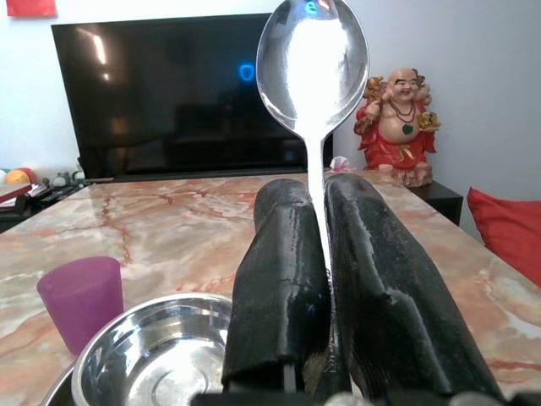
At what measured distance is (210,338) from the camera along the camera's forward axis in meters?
0.317

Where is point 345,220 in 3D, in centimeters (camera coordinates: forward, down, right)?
(7.5, 0.5, 1.7)

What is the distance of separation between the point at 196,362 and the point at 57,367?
14.5cm

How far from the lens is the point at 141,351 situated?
1.009ft

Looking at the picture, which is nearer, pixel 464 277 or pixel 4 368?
pixel 4 368

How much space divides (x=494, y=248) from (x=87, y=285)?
0.884 metres

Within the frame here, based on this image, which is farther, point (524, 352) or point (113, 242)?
point (113, 242)

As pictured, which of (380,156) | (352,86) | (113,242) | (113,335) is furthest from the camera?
(380,156)

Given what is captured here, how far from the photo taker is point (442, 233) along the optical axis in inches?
22.50

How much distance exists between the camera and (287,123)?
119 mm

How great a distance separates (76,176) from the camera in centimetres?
153.7

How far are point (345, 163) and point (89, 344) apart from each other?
123.6 centimetres

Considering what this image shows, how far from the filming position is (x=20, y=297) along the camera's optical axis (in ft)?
1.475

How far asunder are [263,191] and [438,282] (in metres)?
0.052

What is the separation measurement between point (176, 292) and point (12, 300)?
0.217 meters

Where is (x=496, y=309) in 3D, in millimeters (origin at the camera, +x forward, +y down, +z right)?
(378, 125, 255)

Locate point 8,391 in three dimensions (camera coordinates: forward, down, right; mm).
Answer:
(308, 174, -238)

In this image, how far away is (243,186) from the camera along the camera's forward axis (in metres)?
0.898

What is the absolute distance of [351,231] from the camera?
0.233 feet

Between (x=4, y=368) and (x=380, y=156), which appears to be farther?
(x=380, y=156)

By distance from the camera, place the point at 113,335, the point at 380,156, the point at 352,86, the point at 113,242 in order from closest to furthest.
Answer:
the point at 352,86, the point at 113,335, the point at 113,242, the point at 380,156

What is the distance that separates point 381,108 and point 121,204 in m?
0.987

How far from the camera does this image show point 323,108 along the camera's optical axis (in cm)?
11.6
